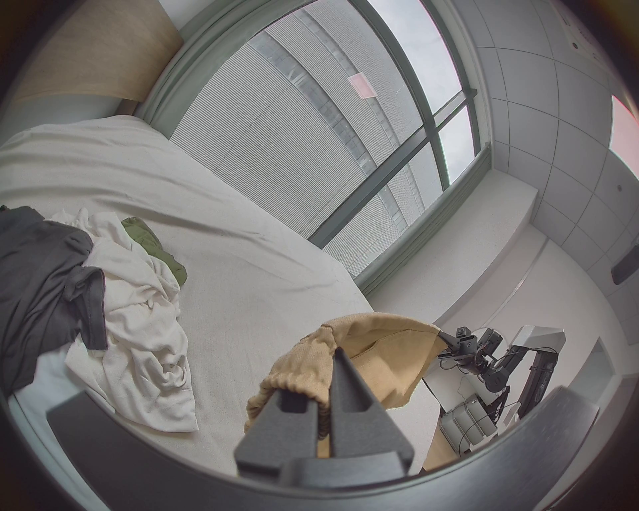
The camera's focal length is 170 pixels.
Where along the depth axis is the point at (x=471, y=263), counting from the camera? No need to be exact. ~63 in
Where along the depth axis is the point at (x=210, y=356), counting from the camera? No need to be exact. ~9 in
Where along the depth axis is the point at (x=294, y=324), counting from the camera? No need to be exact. ~18 in
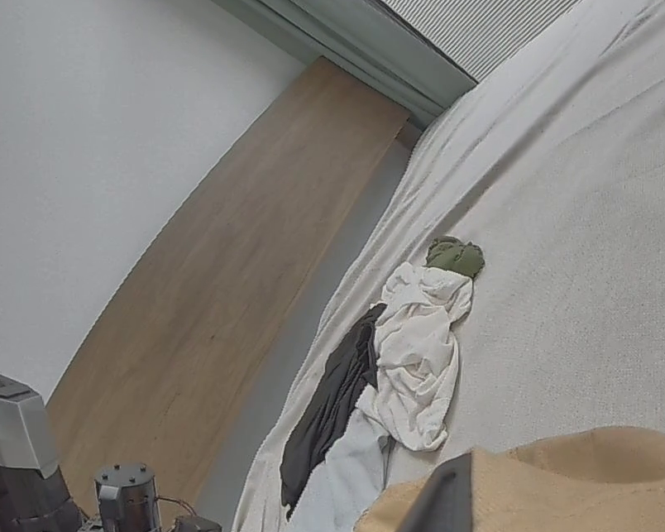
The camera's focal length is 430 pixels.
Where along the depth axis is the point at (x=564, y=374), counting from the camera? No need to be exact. ~12 in
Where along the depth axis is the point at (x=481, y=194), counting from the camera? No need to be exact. ~26 in
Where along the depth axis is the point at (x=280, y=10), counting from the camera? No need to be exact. ~53 in
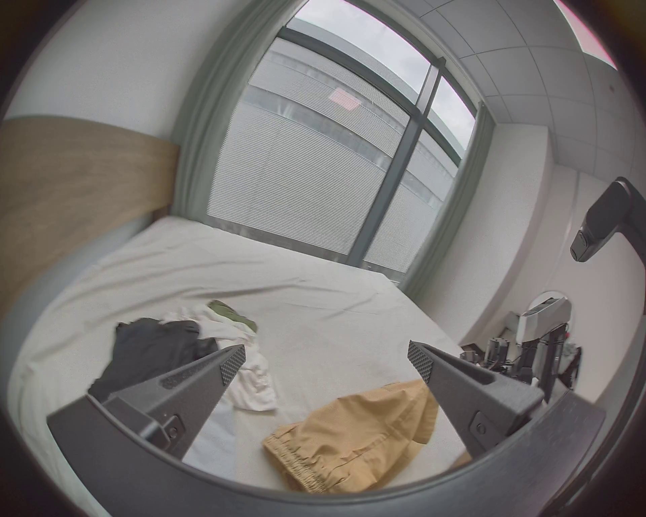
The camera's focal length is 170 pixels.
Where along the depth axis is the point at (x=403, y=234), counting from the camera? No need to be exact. ~69 in
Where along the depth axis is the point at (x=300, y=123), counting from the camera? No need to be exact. ~44 in
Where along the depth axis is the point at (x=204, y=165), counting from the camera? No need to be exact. ~35 in
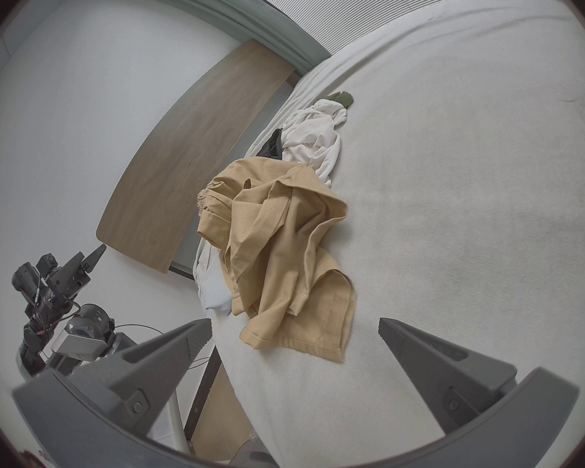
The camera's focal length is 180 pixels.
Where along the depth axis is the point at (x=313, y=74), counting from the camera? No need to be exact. ~31 in
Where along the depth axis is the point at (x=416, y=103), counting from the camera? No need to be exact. ~7 in
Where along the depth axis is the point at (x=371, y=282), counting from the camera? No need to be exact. ~6 in
